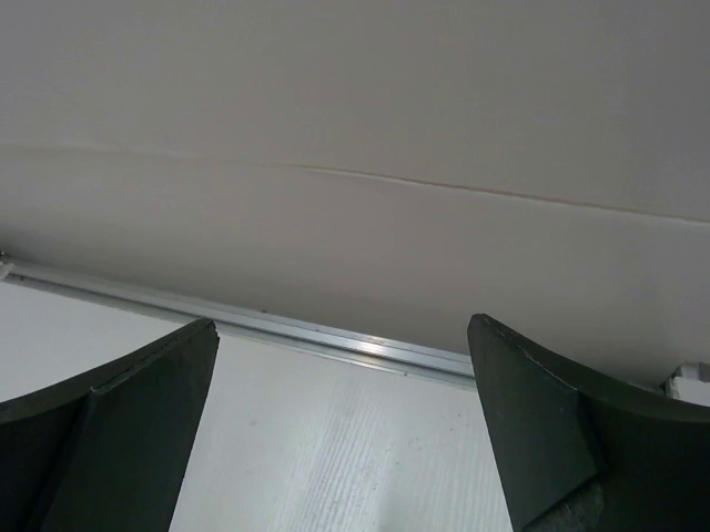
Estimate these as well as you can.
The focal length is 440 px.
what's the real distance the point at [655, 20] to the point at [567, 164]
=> Approx. 7.1 cm
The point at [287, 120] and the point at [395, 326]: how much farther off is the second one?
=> Approx. 15.6 cm
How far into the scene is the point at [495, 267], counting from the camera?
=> Approx. 30.4 cm
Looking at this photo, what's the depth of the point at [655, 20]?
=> Approx. 16.4 cm
